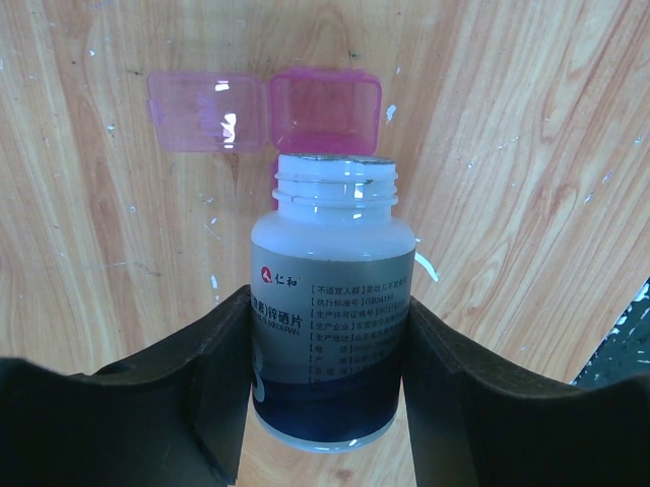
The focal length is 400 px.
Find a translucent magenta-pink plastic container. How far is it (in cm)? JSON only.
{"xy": [325, 107], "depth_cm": 15.4}
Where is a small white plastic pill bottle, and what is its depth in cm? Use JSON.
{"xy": [332, 244], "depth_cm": 10.2}
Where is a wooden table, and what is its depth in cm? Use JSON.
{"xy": [528, 203], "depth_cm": 17.2}
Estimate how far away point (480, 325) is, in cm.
21.2
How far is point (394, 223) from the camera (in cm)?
11.4
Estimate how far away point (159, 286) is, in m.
0.22
